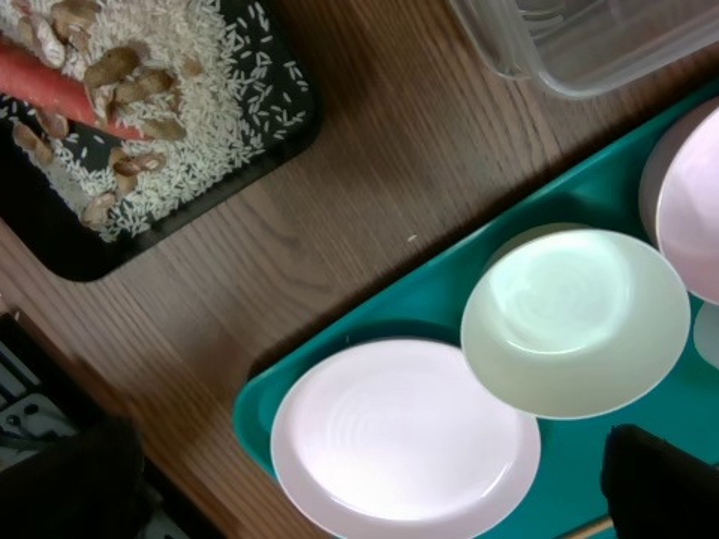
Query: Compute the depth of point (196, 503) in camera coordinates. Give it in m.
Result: 0.397m
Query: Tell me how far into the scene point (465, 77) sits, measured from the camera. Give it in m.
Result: 0.265m
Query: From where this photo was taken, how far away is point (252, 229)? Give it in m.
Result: 0.306m
